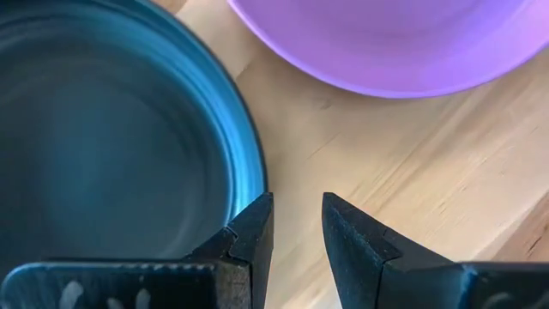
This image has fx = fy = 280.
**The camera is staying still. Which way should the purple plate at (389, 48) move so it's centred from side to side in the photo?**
left

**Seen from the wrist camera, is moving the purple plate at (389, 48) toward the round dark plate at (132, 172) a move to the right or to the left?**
left

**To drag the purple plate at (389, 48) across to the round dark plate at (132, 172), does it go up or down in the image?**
down

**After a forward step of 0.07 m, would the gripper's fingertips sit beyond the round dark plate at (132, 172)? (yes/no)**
yes

